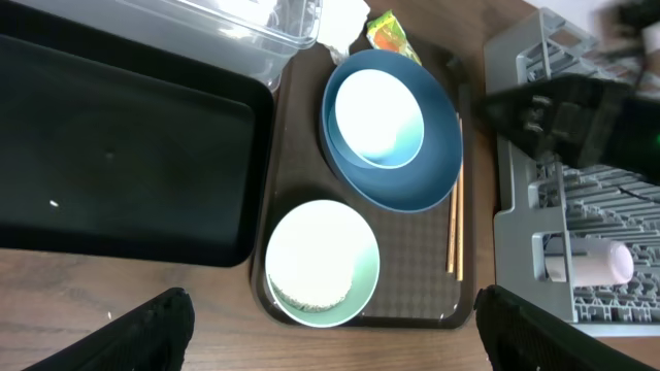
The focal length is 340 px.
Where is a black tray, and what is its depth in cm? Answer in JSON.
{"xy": [136, 128], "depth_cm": 31.3}
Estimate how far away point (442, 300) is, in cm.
42.9
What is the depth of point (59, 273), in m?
0.267
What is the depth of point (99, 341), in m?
0.063
